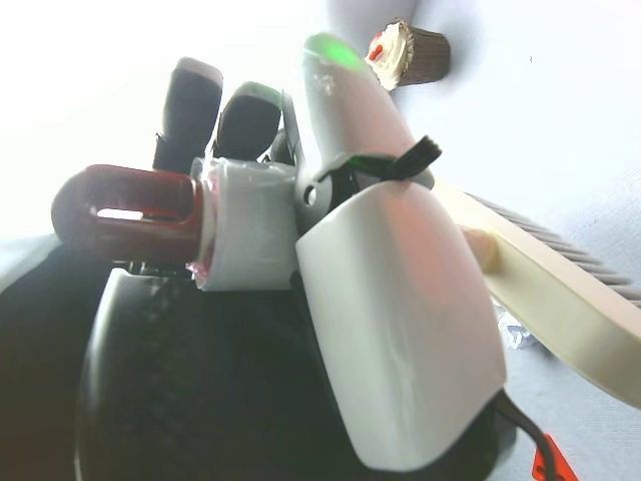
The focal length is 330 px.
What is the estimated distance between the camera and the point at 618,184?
0.219m

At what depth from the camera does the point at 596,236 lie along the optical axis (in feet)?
0.788

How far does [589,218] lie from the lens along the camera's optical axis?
24.2cm

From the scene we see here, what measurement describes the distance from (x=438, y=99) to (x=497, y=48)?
9.5 cm

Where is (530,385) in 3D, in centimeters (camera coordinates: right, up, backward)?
(20.1, -12.4, -33.4)

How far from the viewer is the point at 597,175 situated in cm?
23.1

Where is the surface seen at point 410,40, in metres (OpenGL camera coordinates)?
(0.074, 0.209, -0.310)

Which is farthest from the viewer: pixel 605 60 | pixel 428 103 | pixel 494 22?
pixel 428 103

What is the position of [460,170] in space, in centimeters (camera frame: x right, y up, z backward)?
(14.3, 10.3, -37.1)

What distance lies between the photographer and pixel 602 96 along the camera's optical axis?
21.7 centimetres

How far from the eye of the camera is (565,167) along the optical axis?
0.253m

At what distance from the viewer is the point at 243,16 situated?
1.296ft

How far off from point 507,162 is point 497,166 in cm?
1.3

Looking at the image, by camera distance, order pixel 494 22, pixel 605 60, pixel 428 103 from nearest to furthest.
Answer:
pixel 605 60, pixel 494 22, pixel 428 103

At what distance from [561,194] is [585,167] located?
0.090 ft

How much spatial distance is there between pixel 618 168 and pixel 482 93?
15.1 cm

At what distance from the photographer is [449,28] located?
0.350 m

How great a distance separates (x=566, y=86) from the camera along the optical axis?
0.787 feet

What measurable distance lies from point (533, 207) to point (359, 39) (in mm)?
309

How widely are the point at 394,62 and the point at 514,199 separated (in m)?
0.175

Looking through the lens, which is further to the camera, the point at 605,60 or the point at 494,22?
the point at 494,22

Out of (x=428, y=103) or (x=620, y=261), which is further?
(x=428, y=103)
